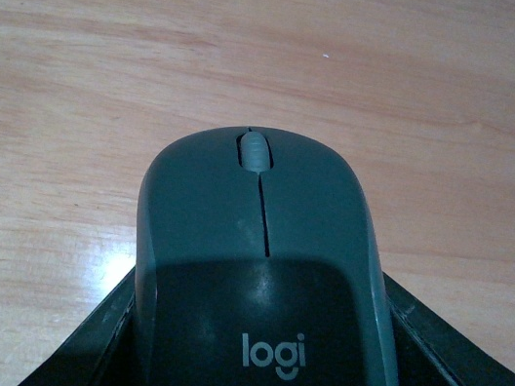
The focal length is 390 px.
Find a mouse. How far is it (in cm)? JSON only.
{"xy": [260, 314], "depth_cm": 7.1}
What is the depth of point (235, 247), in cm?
7.7
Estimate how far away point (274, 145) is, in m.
0.096
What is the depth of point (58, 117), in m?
0.140
